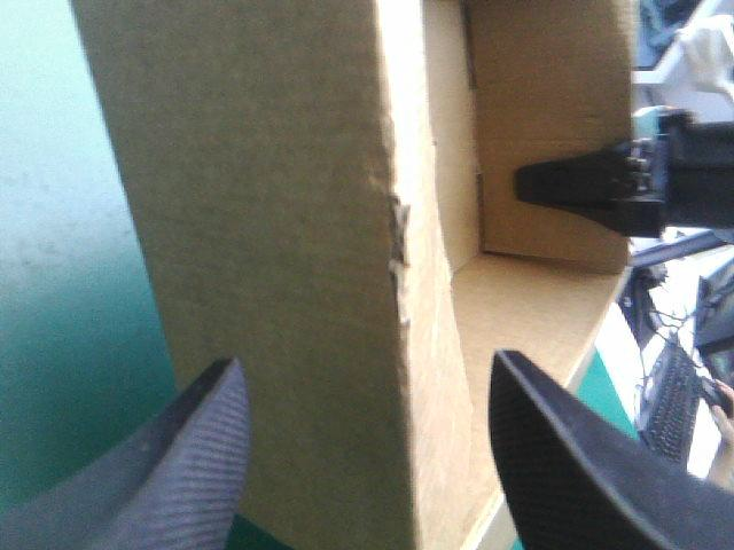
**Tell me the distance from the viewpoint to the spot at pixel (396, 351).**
114 millimeters

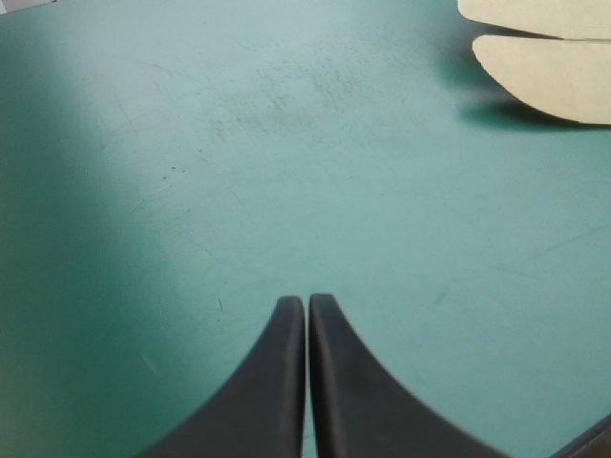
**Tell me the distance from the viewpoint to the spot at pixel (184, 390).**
270 millimeters

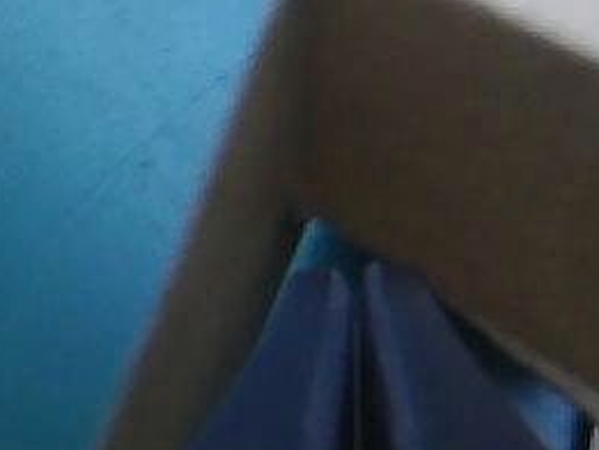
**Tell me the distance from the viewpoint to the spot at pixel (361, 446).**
114 millimeters

